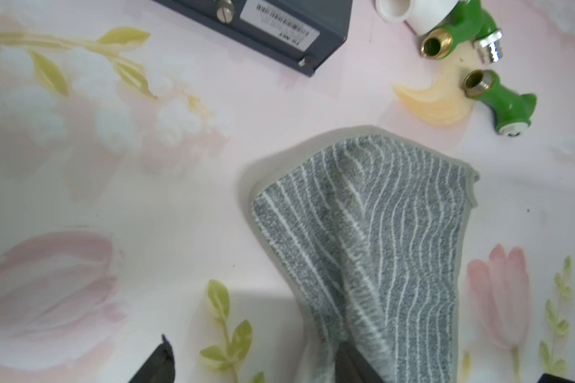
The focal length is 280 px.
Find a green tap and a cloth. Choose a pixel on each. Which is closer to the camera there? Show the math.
Green tap: at (513, 107), depth ≈ 27.7 cm
Cloth: at (363, 219), depth ≈ 19.5 cm
Depths: 19.5 < 27.7
Closer: cloth
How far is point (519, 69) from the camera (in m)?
0.31
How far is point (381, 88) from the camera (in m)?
0.23
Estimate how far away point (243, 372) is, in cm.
17.0
